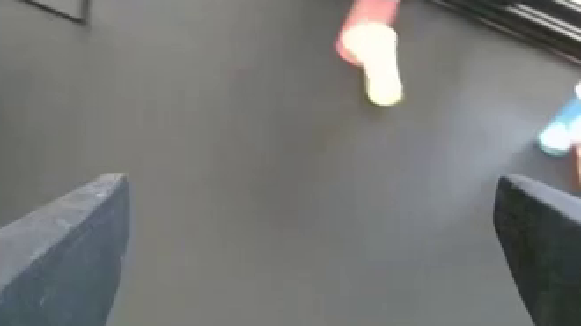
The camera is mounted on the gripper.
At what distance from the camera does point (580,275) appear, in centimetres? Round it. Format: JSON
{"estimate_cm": 9}
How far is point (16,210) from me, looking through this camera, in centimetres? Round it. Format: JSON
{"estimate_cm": 29}
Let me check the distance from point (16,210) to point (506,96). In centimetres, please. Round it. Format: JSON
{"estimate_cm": 38}
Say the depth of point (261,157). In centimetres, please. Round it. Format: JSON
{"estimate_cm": 37}
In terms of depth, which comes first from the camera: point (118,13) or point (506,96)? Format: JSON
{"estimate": "point (118,13)"}
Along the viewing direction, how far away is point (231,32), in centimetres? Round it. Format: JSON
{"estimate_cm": 43}
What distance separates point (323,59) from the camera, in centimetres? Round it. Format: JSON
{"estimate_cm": 44}
